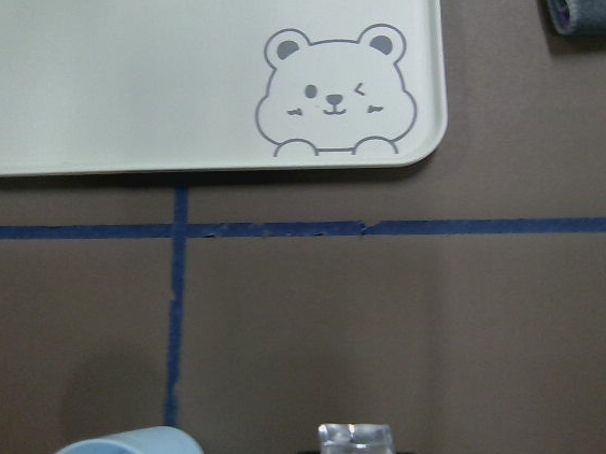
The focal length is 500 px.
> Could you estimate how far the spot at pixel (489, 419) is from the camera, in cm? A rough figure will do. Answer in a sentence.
The spot at pixel (489, 419) has a depth from the camera of 30 centimetres.
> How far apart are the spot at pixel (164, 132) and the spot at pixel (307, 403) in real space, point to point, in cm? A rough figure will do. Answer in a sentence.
As the crow flies, the spot at pixel (164, 132) to the spot at pixel (307, 403) is 21 centimetres.
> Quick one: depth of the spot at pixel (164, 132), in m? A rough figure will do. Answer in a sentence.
The distance between the lens and the spot at pixel (164, 132) is 0.36 metres.
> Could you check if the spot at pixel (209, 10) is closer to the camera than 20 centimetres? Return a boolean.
false
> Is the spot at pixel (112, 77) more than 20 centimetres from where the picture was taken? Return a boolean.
true
